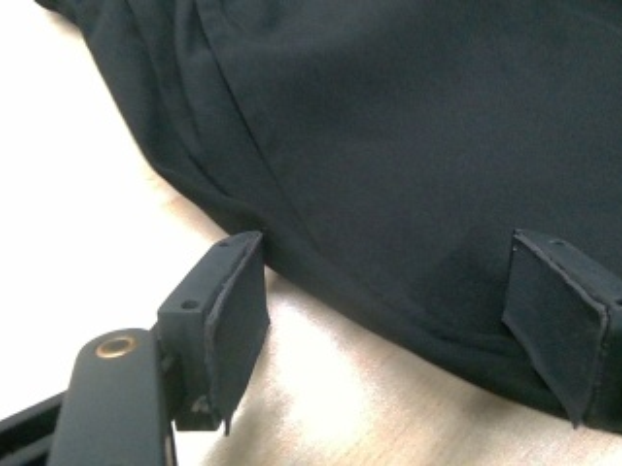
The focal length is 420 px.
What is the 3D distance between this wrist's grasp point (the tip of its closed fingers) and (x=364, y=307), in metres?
0.016

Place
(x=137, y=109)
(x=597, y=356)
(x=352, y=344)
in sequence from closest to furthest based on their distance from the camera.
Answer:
1. (x=597, y=356)
2. (x=352, y=344)
3. (x=137, y=109)

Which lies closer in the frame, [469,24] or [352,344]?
[352,344]

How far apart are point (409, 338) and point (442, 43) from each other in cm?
12.2

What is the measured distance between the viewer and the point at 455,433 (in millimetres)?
102

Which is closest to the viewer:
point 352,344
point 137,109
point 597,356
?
point 597,356

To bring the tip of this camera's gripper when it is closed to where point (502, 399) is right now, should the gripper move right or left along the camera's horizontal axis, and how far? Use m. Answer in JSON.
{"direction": "right", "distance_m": 0.025}

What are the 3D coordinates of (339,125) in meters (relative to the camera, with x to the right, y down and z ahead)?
(0.010, -0.037, 0.144)

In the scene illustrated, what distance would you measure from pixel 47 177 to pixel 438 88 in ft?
0.450

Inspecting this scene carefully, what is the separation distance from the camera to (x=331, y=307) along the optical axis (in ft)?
0.363

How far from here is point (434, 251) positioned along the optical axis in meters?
0.114

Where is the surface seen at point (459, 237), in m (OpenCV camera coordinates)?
(0.042, 0.001, 0.117)

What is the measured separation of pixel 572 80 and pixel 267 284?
14.4cm

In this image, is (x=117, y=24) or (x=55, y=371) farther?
(x=117, y=24)

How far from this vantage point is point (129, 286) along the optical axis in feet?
0.384

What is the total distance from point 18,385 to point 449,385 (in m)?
0.117

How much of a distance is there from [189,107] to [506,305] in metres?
0.118

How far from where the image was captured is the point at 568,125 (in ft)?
0.488

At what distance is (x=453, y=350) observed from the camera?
9.4 cm

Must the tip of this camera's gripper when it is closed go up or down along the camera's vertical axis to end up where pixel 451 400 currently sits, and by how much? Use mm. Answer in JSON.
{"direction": "down", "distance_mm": 33}

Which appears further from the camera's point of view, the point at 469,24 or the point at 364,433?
the point at 469,24

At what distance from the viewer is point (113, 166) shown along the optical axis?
0.139m

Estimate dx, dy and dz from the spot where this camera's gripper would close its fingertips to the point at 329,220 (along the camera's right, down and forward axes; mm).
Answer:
(-14, -11, 9)

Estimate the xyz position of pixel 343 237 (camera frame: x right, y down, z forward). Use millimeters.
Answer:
(9, 1, 118)

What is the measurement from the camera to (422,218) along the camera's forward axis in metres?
0.123

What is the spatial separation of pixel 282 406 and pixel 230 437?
0.048ft

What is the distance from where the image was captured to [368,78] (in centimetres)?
15.2
